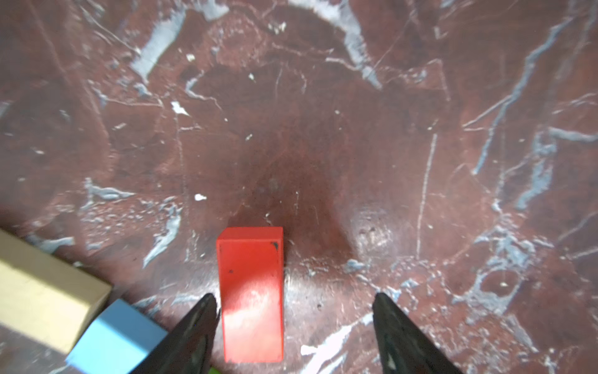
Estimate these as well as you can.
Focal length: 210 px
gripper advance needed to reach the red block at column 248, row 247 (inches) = 0.4
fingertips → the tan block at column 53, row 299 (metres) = 0.114
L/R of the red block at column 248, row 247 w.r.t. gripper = left
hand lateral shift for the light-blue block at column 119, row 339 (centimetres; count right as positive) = -8.5
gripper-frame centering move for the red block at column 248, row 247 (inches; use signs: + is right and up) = -0.9, 0.8
